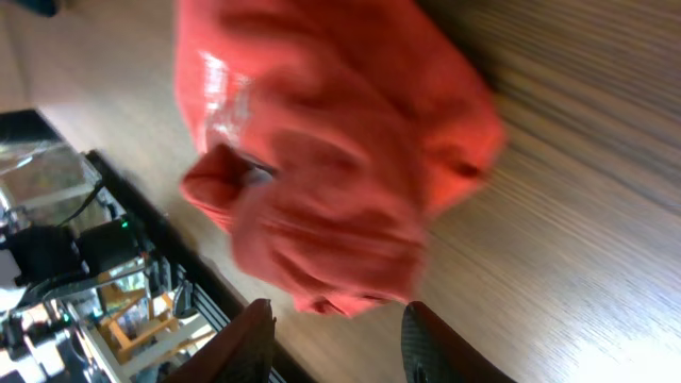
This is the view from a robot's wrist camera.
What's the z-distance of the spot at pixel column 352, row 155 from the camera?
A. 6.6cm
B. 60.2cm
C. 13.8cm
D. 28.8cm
C
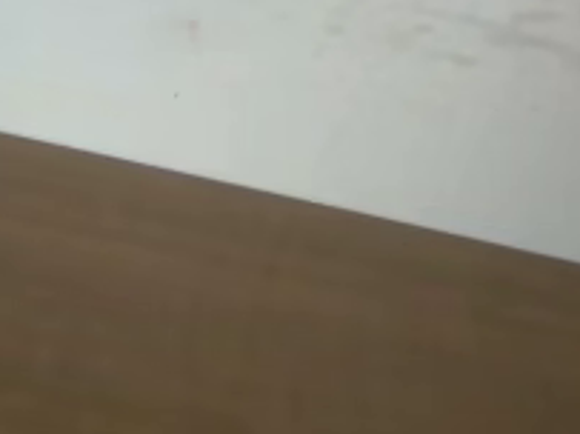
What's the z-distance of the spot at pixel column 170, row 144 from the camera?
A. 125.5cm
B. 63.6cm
B
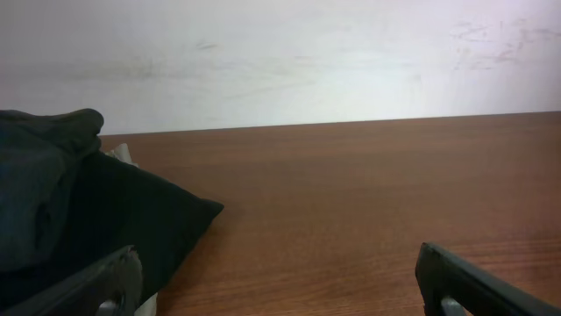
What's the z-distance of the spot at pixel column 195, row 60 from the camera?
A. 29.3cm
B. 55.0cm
B
